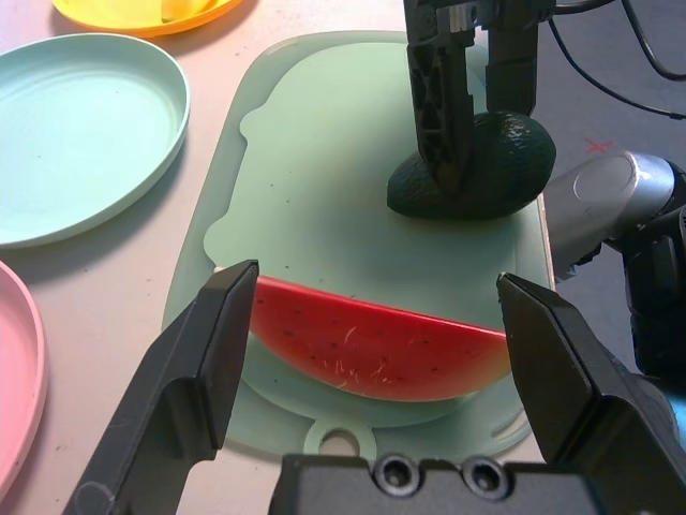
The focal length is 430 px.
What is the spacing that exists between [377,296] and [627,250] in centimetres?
34.5

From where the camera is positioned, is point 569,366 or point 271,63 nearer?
point 569,366

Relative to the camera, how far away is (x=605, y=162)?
454 millimetres

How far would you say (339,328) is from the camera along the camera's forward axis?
0.163 metres

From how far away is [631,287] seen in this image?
41.8 centimetres

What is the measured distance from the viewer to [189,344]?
0.085 meters

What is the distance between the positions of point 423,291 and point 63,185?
9.54 inches

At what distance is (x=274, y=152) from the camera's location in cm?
29.6

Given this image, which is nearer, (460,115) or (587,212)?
(460,115)

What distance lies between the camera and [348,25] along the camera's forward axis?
0.371 meters

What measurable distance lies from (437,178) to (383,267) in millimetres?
60

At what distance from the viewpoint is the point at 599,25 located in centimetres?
146.6

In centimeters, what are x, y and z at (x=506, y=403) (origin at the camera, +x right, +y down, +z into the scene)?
(7.9, 7.0, 20.5)

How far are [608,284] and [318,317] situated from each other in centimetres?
104.6

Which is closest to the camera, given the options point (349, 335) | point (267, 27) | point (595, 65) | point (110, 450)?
point (110, 450)

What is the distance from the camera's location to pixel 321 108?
0.318m

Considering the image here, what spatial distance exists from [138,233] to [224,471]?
152 millimetres

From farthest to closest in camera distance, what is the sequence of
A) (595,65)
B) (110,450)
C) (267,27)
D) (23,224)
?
(595,65)
(267,27)
(23,224)
(110,450)

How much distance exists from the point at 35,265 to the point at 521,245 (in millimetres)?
292

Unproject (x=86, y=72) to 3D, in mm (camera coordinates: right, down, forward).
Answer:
(-200, -146, 327)

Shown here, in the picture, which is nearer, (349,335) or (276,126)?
(349,335)

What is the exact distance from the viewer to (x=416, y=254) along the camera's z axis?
254 mm

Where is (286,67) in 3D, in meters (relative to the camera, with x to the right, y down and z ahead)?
(-0.046, -0.157, 0.343)
